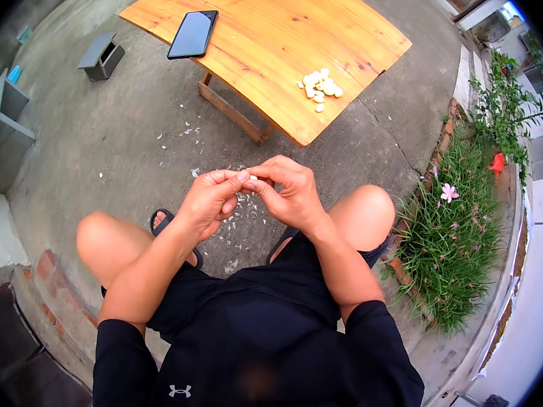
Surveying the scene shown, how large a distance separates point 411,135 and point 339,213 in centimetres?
99.7

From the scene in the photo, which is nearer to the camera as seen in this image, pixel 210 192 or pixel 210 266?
pixel 210 192

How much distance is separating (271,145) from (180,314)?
69.9 cm

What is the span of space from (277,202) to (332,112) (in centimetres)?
18.8

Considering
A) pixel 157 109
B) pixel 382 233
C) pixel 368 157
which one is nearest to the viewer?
pixel 382 233

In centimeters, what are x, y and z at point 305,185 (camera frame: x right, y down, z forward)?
(4.9, -2.5, 29.8)

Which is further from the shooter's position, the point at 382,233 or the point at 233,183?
the point at 382,233

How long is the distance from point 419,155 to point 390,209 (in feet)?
2.962

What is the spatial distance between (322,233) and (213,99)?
2.408 feet

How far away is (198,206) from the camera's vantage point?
0.961 ft

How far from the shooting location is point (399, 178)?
3.128 feet

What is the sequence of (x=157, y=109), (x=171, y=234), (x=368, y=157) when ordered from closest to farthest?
(x=171, y=234) < (x=157, y=109) < (x=368, y=157)

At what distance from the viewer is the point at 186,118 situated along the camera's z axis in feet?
2.580

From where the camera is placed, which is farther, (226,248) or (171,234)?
(226,248)

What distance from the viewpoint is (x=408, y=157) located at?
971mm

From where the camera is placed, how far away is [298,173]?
0.299 metres

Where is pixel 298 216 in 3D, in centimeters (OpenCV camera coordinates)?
(4.0, 1.9, 30.8)

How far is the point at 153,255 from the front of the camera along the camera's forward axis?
0.275 meters

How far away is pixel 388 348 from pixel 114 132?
1.155 metres

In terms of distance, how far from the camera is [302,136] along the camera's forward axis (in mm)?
319

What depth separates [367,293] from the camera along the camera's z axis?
1.111 feet

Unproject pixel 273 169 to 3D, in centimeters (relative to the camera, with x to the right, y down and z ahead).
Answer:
(0.3, -5.0, 30.5)

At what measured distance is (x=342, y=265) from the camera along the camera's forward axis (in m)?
0.333
